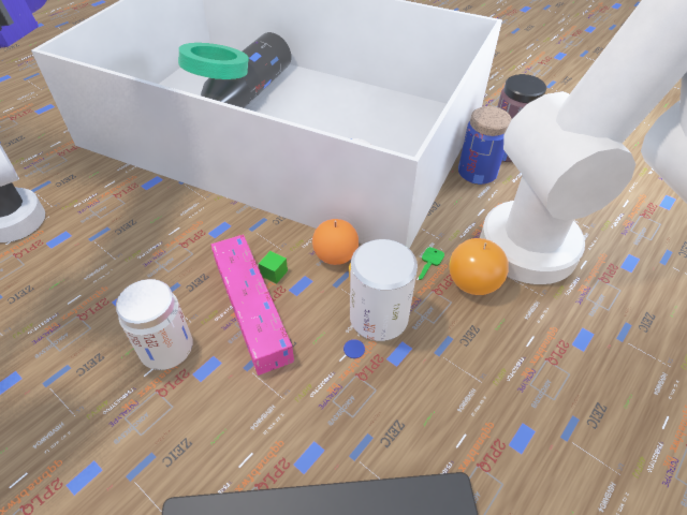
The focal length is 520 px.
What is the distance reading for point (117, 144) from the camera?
32.81 inches

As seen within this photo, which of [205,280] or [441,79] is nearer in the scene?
[205,280]

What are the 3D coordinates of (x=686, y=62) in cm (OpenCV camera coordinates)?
(33.1, -18.8, 50.2)

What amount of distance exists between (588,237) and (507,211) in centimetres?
12.9

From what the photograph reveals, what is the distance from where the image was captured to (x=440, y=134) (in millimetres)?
672

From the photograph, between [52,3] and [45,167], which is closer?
[45,167]

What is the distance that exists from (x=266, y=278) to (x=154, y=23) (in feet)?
1.90

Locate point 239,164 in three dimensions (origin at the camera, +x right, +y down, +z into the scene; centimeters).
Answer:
(-14.7, -13.2, 73.7)

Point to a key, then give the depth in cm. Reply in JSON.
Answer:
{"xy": [430, 260], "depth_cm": 71.8}

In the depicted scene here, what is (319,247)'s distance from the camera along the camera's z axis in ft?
2.24

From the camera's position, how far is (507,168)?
85.5cm

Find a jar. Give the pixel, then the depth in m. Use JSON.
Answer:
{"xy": [155, 324], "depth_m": 0.544}

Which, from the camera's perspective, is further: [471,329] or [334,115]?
[334,115]

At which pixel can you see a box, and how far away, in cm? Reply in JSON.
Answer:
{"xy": [252, 306], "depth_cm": 62.4}

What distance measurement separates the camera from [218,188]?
798mm

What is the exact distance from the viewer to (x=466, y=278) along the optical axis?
64.5 cm

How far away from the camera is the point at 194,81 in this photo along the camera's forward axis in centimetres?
102.4

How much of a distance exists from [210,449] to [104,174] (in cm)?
51.0

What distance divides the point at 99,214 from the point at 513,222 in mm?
598

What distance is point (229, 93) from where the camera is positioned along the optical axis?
88.6cm
